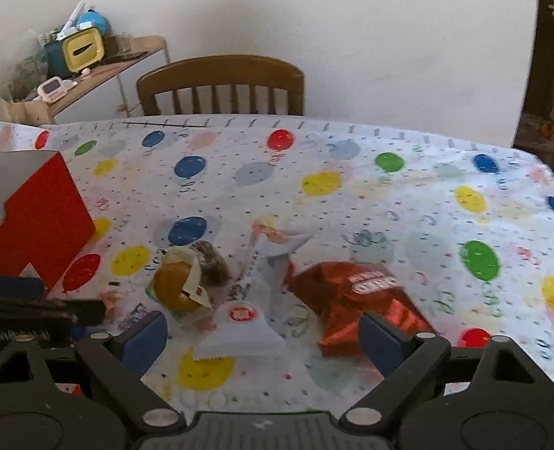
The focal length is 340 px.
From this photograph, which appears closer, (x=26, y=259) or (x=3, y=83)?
(x=26, y=259)

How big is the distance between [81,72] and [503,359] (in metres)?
1.19

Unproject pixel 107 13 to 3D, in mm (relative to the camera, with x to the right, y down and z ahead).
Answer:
(-627, -807, 1009)

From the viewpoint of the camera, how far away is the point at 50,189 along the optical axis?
11.14 inches

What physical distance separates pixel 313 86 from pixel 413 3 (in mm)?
439

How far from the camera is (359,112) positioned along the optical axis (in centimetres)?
110.9

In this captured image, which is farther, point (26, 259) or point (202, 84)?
point (202, 84)

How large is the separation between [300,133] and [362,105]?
71.4cm

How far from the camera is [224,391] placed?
0.22 meters

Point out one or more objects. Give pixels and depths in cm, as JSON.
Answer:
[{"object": "red packet", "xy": [359, 295], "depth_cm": 20.8}, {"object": "white packet", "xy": [253, 309], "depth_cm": 22.1}]

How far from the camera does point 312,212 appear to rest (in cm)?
35.3

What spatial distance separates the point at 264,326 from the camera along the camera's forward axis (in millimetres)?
218

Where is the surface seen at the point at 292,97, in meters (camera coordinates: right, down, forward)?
(0.036, -0.287, 0.741)

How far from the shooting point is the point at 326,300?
22.8 centimetres

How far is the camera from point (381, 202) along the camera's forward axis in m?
0.36

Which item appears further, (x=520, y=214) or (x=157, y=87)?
(x=157, y=87)

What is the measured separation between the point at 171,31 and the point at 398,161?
101.1cm

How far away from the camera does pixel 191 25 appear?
3.337ft
